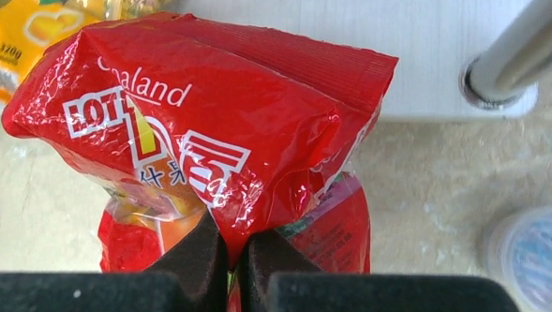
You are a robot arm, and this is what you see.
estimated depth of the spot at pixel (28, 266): 33.6 centimetres.
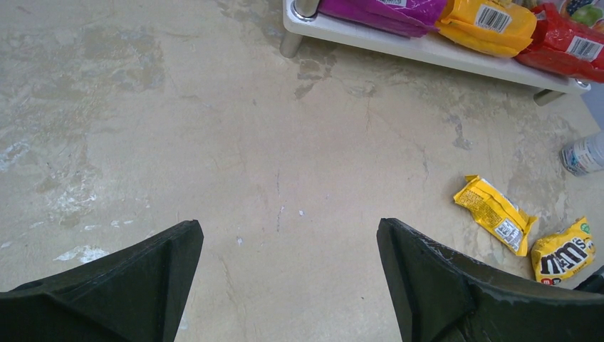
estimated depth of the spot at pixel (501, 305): 5.9 centimetres.
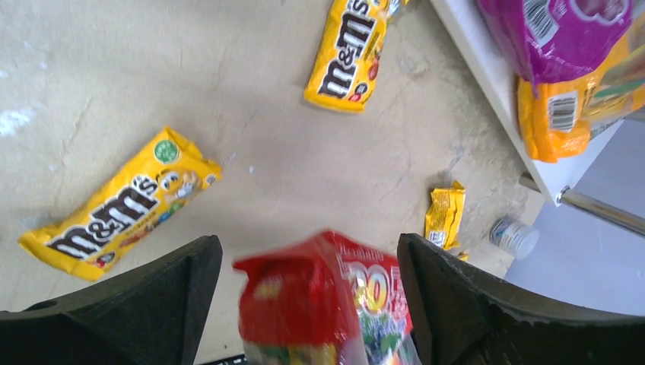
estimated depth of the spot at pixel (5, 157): 19.6 centimetres.
